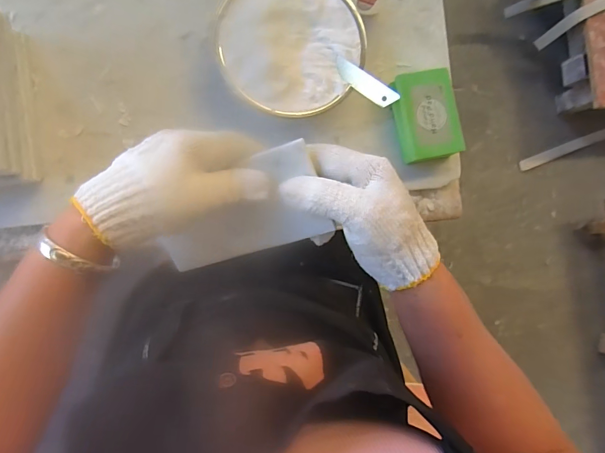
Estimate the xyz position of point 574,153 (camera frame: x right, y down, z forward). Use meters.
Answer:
(0.945, -0.256, 1.367)

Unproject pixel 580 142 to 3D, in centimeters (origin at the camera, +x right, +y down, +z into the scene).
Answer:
(94.1, -28.6, 133.0)

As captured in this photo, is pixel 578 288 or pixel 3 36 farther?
pixel 578 288

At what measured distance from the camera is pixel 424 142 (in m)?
0.40

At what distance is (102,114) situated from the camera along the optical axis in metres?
0.39

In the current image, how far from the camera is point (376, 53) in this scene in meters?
0.43

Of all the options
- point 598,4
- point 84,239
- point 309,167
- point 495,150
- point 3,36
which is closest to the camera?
point 84,239

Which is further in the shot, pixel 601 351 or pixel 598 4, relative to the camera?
pixel 601 351

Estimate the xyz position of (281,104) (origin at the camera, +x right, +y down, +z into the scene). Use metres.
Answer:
(-0.021, -0.122, 0.373)

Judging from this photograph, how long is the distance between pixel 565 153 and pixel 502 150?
7.99 inches

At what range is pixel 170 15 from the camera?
1.308 ft

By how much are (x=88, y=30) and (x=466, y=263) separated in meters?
1.46

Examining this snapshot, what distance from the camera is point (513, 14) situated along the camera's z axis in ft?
4.16

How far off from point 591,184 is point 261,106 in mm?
1458

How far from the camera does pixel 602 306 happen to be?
4.786ft

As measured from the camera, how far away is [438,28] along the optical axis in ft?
1.45

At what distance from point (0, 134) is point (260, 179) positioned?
0.789 ft

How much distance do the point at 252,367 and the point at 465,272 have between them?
56.69 inches

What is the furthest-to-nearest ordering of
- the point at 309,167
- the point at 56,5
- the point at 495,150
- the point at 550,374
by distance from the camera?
the point at 550,374, the point at 495,150, the point at 56,5, the point at 309,167

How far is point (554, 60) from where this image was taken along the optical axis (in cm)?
130.1

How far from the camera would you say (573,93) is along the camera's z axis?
1271mm

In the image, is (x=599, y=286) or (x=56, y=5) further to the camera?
(x=599, y=286)

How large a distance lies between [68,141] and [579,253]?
5.410 ft
